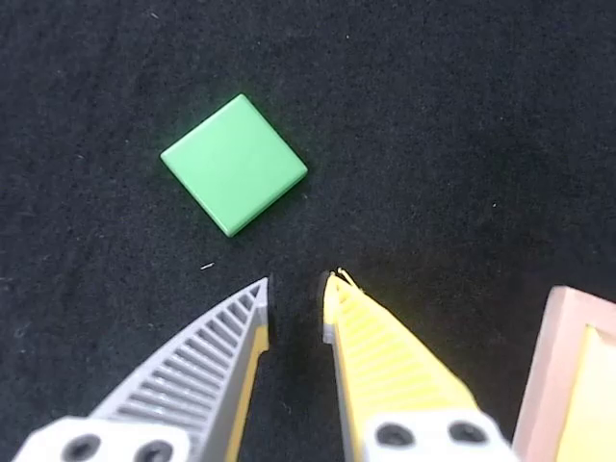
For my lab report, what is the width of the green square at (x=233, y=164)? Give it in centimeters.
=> The physical width of the green square at (x=233, y=164) comes out to 3.3cm.
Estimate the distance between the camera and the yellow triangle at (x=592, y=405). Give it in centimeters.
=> The photo places the yellow triangle at (x=592, y=405) at a depth of 14.0cm.
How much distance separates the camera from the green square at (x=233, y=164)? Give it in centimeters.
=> The range from the camera to the green square at (x=233, y=164) is 13.9cm.
